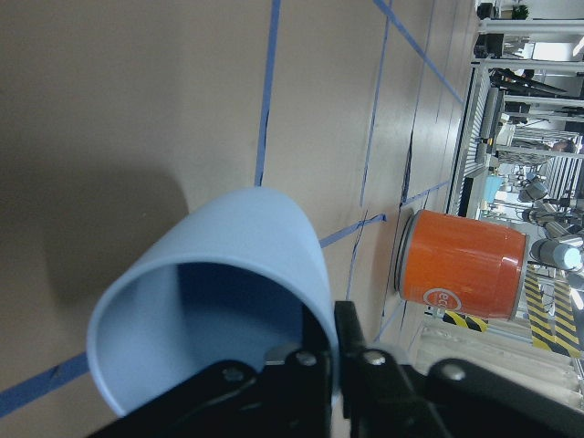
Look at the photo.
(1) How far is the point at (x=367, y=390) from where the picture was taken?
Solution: Around 9.8 centimeters.
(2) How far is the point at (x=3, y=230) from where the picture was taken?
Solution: Around 13.6 centimeters.
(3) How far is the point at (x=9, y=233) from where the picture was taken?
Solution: Around 13.8 centimeters.
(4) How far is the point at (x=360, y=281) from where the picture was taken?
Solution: Around 56.8 centimeters.
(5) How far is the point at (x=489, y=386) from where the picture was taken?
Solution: Around 10.0 centimeters.
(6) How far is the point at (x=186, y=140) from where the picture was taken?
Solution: Around 20.7 centimeters.
